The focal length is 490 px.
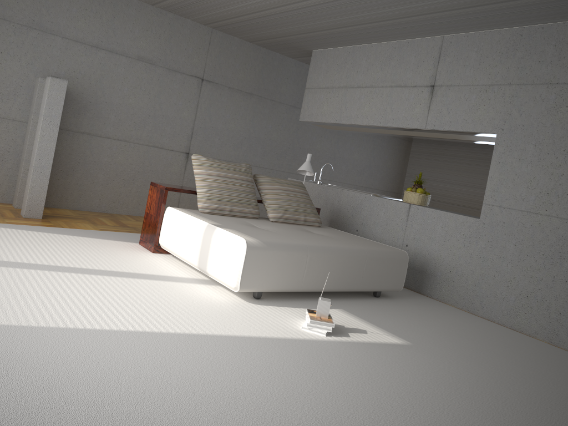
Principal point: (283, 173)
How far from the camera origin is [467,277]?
211 inches

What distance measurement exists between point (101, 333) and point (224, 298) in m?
1.34

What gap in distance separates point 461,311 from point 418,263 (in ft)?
2.57

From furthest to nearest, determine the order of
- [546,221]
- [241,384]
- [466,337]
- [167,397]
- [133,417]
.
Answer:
[546,221] > [466,337] > [241,384] > [167,397] > [133,417]

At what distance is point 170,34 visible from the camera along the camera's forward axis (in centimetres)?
749

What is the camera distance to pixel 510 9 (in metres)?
4.92

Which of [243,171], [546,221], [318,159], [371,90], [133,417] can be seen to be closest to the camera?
[133,417]

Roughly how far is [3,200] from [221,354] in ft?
16.0

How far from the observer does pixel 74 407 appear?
6.69 feet

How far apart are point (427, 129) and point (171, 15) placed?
4189 mm

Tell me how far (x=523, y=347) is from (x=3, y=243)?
15.5 ft

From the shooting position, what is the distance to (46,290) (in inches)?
133

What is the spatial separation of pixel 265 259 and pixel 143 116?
4163mm

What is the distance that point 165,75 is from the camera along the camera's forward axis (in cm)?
752

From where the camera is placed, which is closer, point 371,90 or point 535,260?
point 535,260

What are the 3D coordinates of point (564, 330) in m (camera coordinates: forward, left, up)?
(4.55, -2.60, -1.45)

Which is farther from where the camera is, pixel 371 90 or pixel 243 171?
pixel 371 90

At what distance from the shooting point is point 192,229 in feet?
15.2

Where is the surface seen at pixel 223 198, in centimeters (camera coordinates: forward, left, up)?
(526, 65, -27)

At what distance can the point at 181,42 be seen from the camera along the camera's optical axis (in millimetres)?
7614

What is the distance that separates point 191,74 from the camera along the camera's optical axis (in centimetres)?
778

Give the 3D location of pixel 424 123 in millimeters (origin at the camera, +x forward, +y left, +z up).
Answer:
(6120, -1748, 622)
